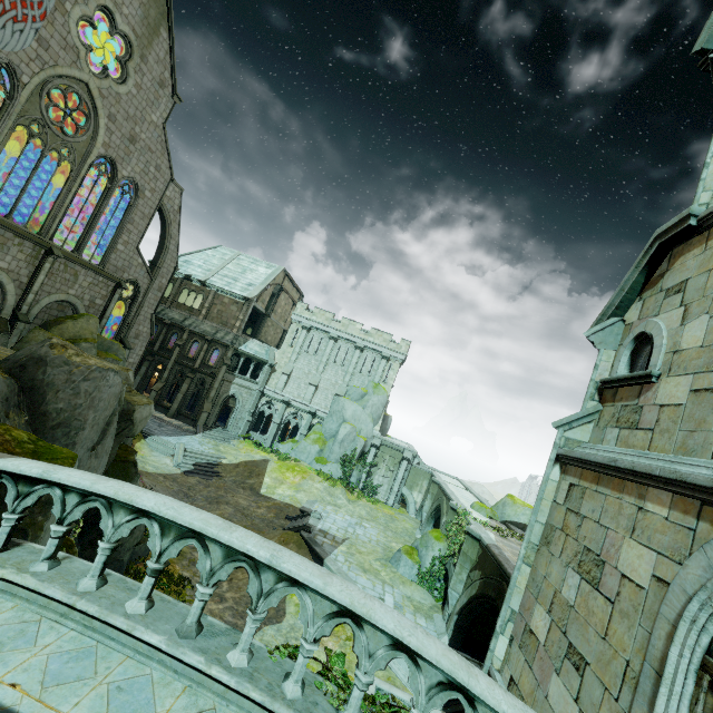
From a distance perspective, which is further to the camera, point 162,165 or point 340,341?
point 340,341

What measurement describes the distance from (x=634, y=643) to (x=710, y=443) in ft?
8.73

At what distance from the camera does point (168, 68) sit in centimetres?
2550

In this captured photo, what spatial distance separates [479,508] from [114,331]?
31565mm

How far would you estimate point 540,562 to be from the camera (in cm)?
696

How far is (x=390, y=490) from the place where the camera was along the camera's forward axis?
120 ft

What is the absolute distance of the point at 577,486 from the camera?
6.70 m

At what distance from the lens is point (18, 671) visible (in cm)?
336

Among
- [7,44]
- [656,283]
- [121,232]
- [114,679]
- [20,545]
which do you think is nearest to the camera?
[114,679]

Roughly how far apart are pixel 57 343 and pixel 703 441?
1397 cm

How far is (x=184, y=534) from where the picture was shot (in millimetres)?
4270

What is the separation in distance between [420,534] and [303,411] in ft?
55.5

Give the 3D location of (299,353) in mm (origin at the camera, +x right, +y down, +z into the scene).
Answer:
(-6543, -318, 40656)

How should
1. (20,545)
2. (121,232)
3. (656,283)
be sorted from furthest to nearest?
(121,232), (656,283), (20,545)

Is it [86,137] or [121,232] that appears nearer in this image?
[86,137]

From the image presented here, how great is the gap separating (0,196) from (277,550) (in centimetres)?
3741

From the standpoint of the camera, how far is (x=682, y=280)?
6.31m

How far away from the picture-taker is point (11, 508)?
14.8ft

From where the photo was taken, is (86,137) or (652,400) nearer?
(652,400)

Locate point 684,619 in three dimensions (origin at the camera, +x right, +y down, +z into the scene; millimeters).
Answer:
(3458, 2777, 3758)

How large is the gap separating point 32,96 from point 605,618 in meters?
30.4

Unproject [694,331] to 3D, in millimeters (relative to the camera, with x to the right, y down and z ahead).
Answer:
(5294, -392, 5582)

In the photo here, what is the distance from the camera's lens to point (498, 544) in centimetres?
1762
